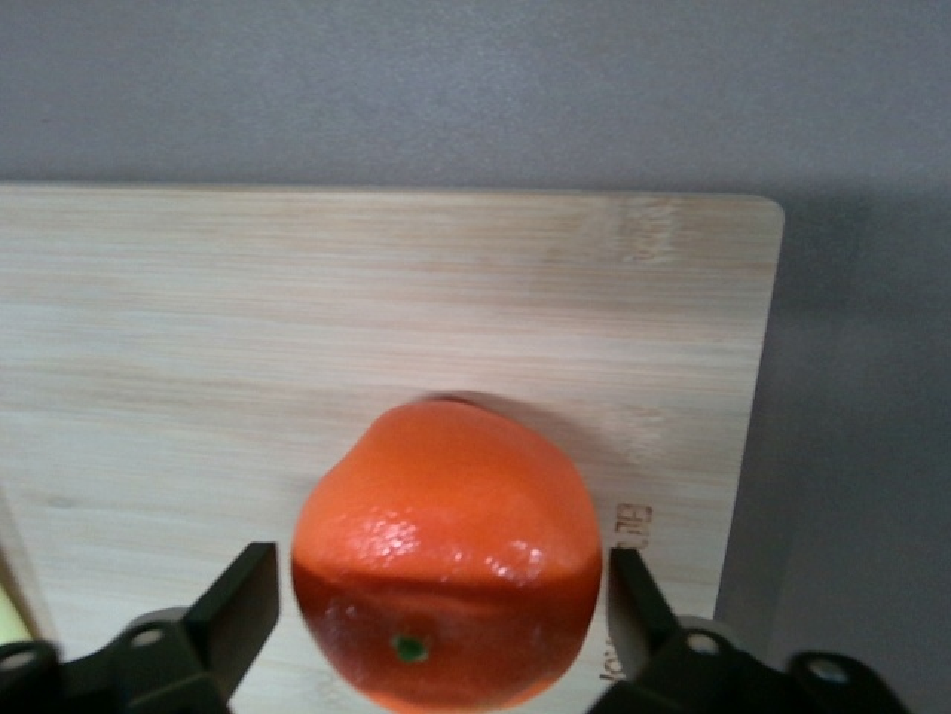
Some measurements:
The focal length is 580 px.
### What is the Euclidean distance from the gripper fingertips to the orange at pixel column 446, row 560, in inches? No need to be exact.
approx 2 in

